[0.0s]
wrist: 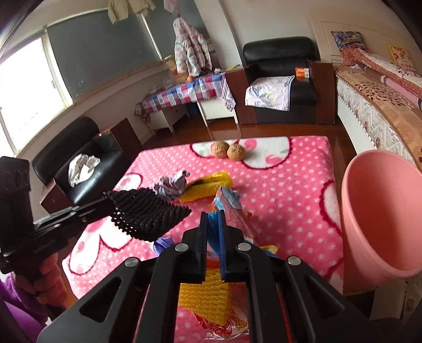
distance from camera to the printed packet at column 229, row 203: 7.6 inches
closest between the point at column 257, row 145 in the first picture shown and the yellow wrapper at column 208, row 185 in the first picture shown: the yellow wrapper at column 208, row 185 in the first picture shown
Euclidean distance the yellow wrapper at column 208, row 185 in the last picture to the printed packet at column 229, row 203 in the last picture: 3.3 inches
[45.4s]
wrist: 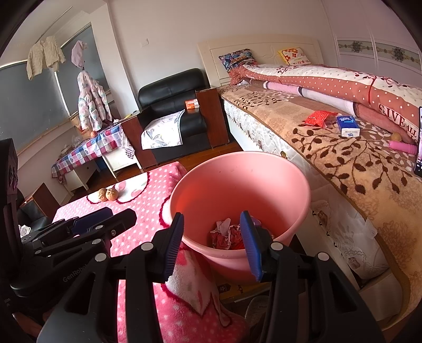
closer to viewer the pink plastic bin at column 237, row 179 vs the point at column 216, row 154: the pink plastic bin at column 237, row 179
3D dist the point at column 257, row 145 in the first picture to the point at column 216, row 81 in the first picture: 48.5 inches
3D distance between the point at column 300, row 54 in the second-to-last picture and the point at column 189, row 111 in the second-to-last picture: 64.8 inches
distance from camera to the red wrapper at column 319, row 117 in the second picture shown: 13.8 inches
